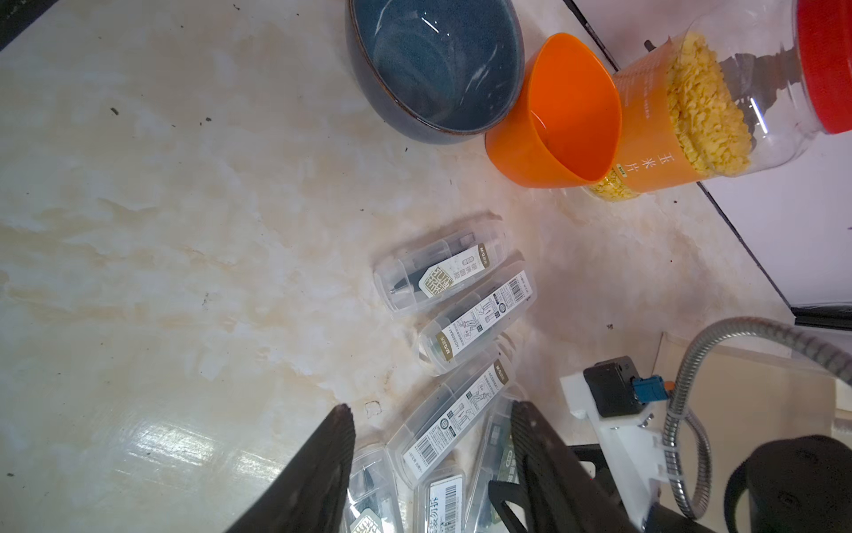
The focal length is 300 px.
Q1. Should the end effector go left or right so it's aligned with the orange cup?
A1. right

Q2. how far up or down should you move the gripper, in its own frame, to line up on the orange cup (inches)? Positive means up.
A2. 2.2

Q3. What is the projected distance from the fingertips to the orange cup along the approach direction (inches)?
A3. 11.2

